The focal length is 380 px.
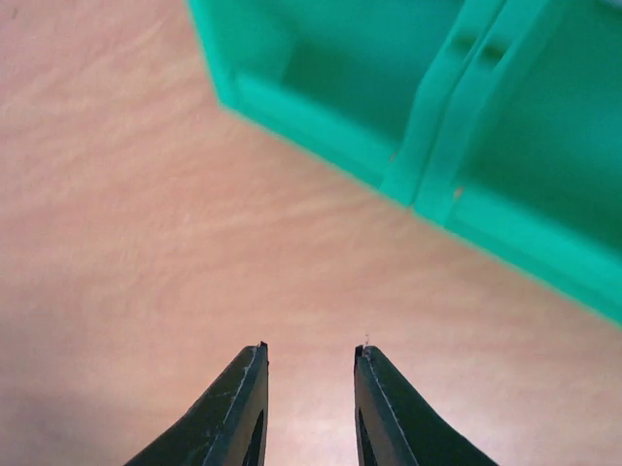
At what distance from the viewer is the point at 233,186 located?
9.71 inches

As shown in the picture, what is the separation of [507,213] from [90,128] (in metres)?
0.30

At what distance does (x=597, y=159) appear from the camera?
165mm

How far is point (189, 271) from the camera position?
0.27m

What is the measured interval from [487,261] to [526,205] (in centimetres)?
3.2

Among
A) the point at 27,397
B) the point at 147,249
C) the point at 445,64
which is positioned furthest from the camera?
the point at 27,397

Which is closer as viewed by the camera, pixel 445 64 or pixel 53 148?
pixel 445 64

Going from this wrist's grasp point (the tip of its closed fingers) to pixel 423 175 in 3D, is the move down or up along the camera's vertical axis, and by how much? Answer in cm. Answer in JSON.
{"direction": "up", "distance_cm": 5.5}

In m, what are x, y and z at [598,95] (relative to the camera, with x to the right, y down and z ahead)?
(0.125, -0.058, 0.163)

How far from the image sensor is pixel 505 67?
0.11m

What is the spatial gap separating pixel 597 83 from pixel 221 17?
16.5 cm

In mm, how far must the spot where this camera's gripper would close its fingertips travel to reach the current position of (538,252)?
102

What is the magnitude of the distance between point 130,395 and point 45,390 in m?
0.11

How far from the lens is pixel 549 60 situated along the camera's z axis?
16.9 cm

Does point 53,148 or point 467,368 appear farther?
point 53,148

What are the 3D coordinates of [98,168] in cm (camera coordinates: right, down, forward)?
(-16.5, -4.9, 29.9)

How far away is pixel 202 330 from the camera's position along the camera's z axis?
0.26m

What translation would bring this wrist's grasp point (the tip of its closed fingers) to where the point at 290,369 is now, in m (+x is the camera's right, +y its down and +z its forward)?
(-0.012, 0.052, 0.141)

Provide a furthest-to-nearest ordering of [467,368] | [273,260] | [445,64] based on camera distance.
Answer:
[273,260], [467,368], [445,64]

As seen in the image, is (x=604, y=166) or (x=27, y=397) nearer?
(x=604, y=166)

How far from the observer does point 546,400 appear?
0.18m

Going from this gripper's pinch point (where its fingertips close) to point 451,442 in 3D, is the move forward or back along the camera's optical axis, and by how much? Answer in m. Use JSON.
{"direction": "back", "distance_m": 0.041}

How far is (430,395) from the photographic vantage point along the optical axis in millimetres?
202

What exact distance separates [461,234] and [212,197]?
16.0 centimetres

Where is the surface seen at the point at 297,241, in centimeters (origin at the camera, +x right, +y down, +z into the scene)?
(-0.6, 0.7, 23.0)

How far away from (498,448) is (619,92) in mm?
174

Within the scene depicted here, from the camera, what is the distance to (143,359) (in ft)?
0.95
